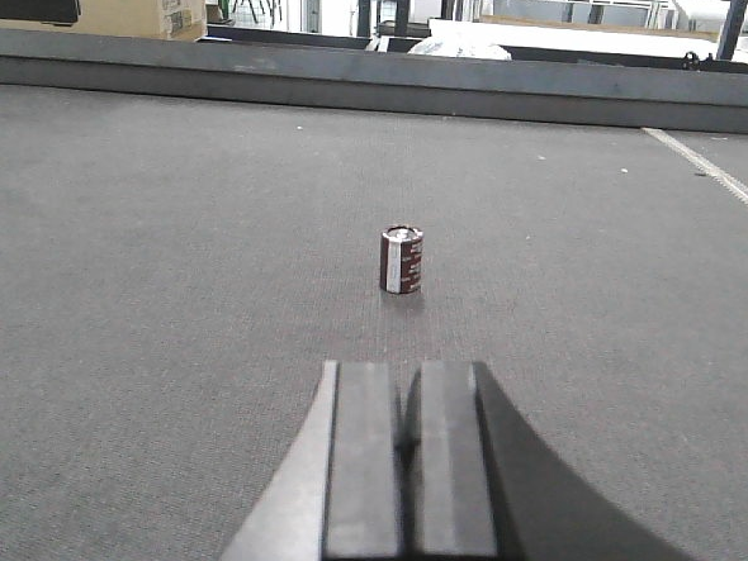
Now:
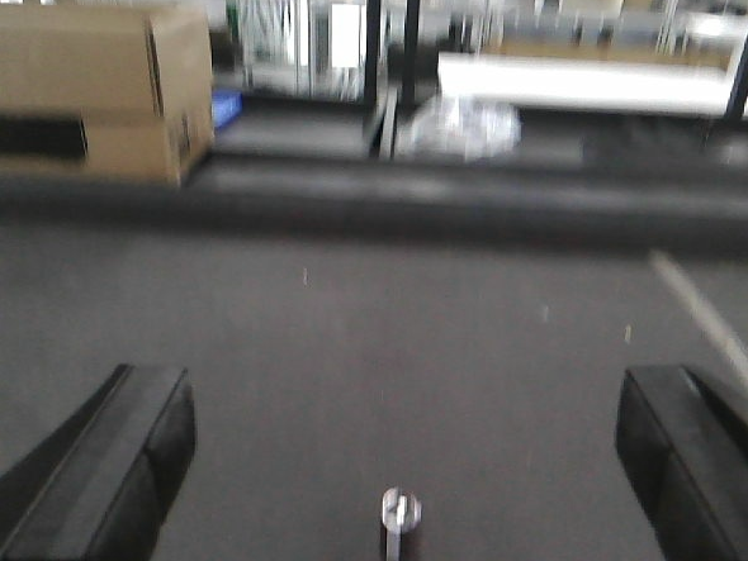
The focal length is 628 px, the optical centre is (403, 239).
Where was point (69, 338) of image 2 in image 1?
[59, 153]
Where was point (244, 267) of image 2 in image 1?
[237, 120]
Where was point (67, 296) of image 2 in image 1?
[57, 128]
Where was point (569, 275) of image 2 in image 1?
[565, 136]
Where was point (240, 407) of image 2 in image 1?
[235, 200]
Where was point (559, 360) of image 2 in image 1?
[556, 184]
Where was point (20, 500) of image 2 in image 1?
on the gripper
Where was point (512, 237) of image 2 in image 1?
[508, 107]
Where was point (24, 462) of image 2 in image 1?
on the gripper
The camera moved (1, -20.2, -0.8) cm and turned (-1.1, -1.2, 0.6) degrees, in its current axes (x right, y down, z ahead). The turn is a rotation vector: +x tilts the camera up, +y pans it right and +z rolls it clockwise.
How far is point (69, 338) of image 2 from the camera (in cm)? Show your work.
Match in image 1: (59, 153)
Lens distortion: small
Corrected for the turn = (59, 153) rotated by (1.1, 1.2, -0.6) degrees = (74, 145)
Disparity in y = 145 - 338 = -193 px
Pixels from centre = 145 - 239 = -94 px
Depth = (focal length * move down - pixels from centre * move ahead) / disparity = (628 * (-20.2) - (-94) * (-0.8)) / (-193) = (-12685.6 - 75.2) / (-193) = -12760.8 / (-193) = 66.1 cm
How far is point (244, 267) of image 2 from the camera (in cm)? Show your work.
Match in image 1: (237, 120)
Lens distortion: small
Corrected for the turn = (237, 120) rotated by (1.1, 1.2, -0.6) degrees = (249, 110)
Disparity in y = 110 - 267 = -157 px
Pixels from centre = 110 - 239 = -129 px
Depth = (focal length * move down - pixels from centre * move ahead) / disparity = (628 * (-20.2) - (-129) * (-0.8)) / (-157) = (-12685.6 - 103.2) / (-157) = -12788.8 / (-157) = 81.5 cm
